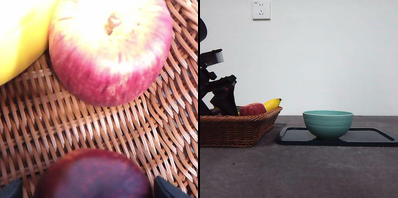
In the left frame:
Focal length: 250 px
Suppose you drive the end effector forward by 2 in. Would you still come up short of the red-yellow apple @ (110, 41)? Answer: No
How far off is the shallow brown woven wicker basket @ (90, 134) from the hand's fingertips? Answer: Roughly 0.06 m
